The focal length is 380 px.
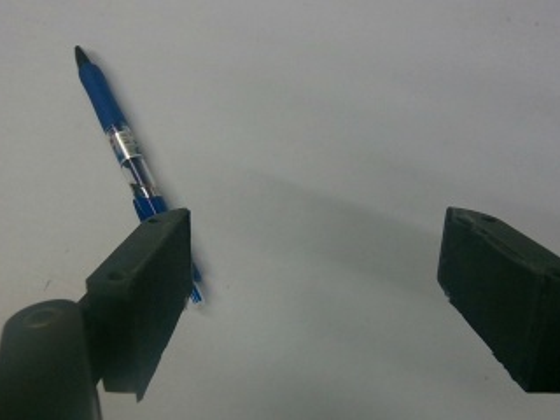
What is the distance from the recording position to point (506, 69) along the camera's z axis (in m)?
0.17

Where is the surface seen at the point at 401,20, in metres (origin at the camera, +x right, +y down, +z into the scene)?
(0.058, -0.091, 0.181)

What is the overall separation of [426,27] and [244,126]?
0.10 meters

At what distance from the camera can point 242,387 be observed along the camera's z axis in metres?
0.17

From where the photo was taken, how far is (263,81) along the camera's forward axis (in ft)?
0.61

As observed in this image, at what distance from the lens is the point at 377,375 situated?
15.6cm

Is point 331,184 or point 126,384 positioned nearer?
point 126,384

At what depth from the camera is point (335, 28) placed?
185 millimetres

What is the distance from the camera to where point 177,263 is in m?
0.09

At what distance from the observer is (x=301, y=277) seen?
6.60 inches

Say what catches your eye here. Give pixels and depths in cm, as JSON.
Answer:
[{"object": "pen", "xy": [116, 140], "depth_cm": 18.3}]

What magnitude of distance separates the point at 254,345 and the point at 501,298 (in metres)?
0.11

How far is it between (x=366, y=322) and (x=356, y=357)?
0.01 m

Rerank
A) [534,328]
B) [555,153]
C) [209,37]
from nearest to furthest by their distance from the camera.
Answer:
[534,328] < [555,153] < [209,37]

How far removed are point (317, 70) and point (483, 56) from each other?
75mm

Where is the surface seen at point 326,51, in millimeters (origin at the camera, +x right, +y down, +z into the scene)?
(22, -77, 184)

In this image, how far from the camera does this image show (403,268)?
0.530ft

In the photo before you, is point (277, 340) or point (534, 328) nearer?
point (534, 328)
